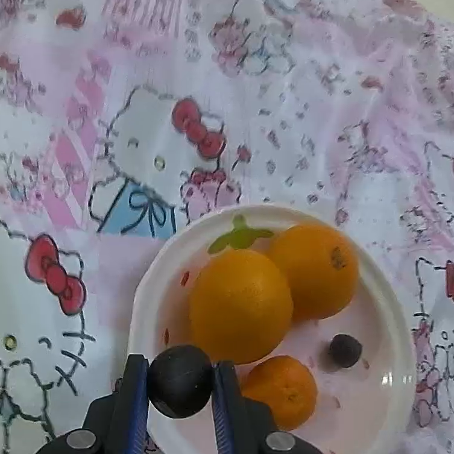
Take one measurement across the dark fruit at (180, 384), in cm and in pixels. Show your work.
Physical size ≈ 2.4 cm
Endpoints: (180, 345), (180, 418)
Apparent size = 418 − 345 = 73 px
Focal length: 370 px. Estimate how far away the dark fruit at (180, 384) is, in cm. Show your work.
Distance = focal length × physical size / apparent size = 370 × 2.4 / 73 = 12.2 cm
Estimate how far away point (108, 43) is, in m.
0.273
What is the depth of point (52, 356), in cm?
17.6
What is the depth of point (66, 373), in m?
0.177
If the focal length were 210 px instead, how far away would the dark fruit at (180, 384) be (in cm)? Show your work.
Distance = focal length × physical size / apparent size = 210 × 2.4 / 73 = 6.9 cm
